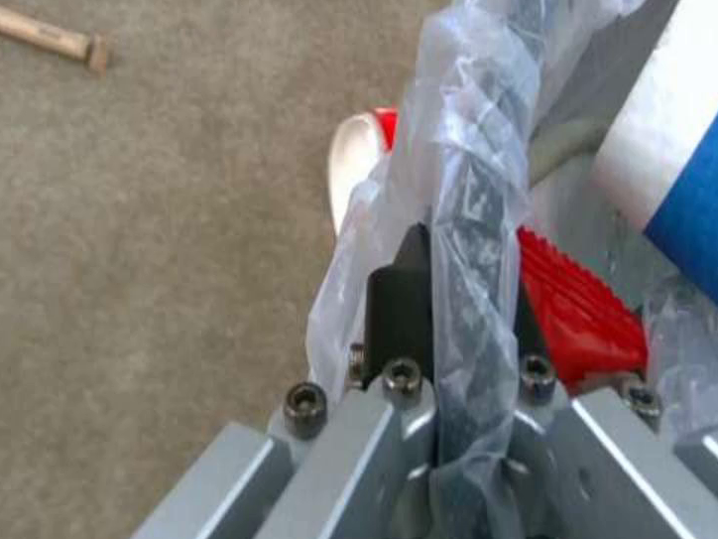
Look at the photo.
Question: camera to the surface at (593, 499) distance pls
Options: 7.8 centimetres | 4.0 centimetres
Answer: 7.8 centimetres

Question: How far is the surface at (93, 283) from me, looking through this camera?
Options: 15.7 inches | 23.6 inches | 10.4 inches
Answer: 15.7 inches

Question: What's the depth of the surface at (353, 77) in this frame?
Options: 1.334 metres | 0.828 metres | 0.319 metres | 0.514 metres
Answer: 0.514 metres

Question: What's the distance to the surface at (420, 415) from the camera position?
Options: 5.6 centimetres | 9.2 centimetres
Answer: 9.2 centimetres

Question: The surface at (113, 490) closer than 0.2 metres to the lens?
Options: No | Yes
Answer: No

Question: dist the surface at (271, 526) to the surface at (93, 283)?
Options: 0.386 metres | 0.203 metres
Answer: 0.386 metres

